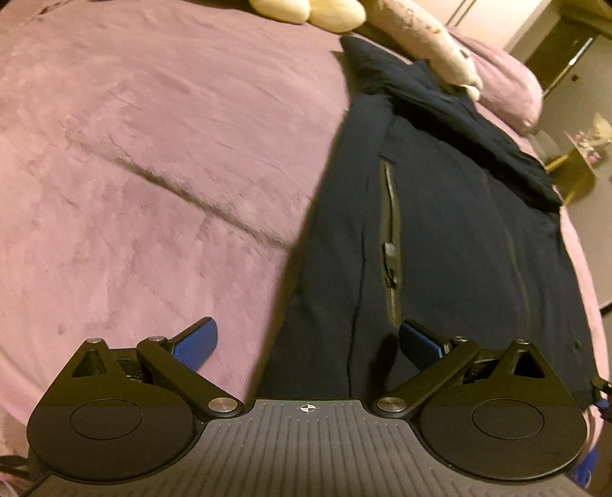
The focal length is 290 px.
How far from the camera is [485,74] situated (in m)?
0.687

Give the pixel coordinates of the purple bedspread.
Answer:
[134, 172]

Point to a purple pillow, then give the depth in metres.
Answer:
(509,92), 0.695 metres

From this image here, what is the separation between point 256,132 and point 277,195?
0.229ft

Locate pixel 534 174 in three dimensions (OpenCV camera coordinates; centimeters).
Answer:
(44.7, -15.7, 41.5)

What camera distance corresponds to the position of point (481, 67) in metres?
0.682

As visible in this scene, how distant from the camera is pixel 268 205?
0.195 metres

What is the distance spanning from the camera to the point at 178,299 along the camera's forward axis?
14.6 cm

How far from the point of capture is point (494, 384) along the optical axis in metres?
0.061

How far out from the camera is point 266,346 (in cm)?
15.3

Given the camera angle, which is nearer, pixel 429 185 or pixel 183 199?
pixel 183 199

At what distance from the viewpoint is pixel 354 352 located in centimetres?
13.8

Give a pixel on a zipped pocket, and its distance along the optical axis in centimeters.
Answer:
(390, 245), 19.5 centimeters

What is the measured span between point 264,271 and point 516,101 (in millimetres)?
1090

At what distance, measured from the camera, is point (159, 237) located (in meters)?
0.156

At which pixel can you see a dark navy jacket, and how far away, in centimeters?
(440,229), 22.6 centimeters

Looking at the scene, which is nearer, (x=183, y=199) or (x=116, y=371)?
(x=116, y=371)

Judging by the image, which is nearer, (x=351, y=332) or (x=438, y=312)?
(x=351, y=332)

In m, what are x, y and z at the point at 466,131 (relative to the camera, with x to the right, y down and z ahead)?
(0.230, -0.176, 0.339)

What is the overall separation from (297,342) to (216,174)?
0.423ft

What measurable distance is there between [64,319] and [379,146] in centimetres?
28.6
